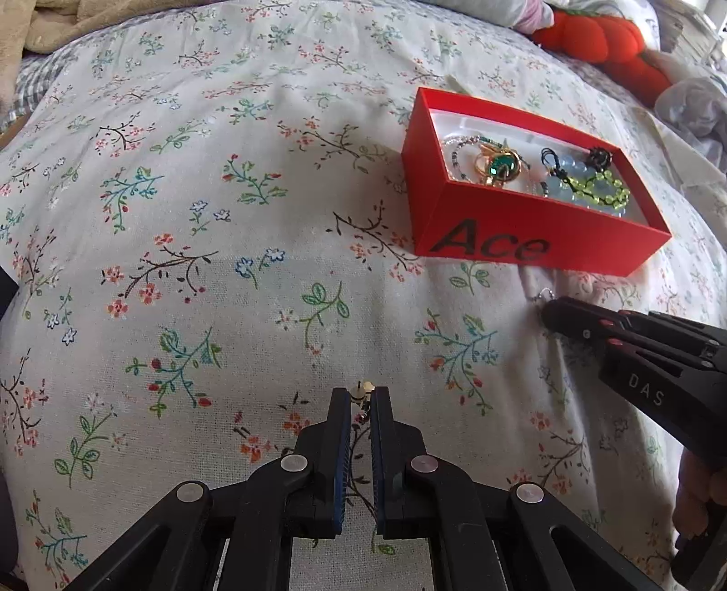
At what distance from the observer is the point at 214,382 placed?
12.6cm

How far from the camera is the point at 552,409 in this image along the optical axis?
0.151 meters

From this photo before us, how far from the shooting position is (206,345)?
5.20 inches

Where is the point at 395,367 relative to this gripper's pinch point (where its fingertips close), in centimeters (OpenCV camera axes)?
(1.4, -0.8, 1.8)

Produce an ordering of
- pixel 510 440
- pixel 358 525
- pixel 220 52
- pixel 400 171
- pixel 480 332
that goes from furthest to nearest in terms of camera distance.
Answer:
pixel 220 52, pixel 400 171, pixel 480 332, pixel 510 440, pixel 358 525

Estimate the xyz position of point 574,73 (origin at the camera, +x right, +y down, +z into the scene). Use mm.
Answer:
(383, -424, 406)

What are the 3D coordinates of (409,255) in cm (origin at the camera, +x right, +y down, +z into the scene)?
(2.5, -2.8, 18.2)

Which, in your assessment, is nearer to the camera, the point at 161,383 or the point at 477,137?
the point at 161,383

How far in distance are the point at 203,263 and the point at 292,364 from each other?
0.067 m

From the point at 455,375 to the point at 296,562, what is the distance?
0.356ft

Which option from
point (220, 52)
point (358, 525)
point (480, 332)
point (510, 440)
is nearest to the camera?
point (358, 525)

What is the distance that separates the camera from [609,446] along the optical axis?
138 mm

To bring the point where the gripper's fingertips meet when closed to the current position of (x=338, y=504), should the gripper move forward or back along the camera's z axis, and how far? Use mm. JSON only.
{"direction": "back", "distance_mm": 63}

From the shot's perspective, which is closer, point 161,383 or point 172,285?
point 161,383

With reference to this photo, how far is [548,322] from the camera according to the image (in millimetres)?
173

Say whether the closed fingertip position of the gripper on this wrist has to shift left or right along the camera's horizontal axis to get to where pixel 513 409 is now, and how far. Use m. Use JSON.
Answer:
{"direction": "right", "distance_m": 0.073}

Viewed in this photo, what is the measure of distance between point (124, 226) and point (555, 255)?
10.12 inches

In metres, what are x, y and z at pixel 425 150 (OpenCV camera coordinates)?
(0.033, -0.084, 0.164)

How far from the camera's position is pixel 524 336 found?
0.169m

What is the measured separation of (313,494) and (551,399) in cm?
14.0

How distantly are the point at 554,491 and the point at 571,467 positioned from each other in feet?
0.058

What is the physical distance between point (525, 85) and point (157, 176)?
0.460 m

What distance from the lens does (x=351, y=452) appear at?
127 millimetres

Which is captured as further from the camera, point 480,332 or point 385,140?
point 385,140

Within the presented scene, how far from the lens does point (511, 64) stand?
0.346 m

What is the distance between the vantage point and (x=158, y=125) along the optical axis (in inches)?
7.64

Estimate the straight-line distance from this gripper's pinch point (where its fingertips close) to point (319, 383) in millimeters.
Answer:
21
